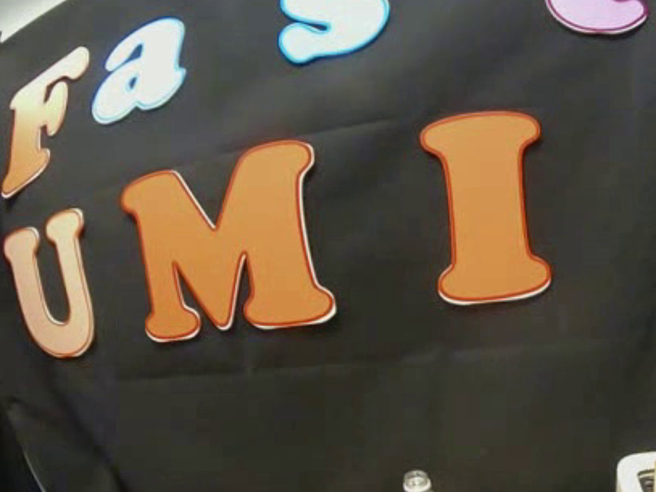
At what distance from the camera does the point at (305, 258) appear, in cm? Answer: It's 76.1 cm away.
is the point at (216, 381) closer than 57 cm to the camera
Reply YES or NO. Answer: NO
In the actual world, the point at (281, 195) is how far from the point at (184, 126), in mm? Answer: I get 242 mm.
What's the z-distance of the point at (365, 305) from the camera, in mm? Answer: Roughly 740 mm.
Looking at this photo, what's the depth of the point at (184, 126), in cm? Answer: That's 83.2 cm.
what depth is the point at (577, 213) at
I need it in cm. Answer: Its depth is about 63.9 cm.
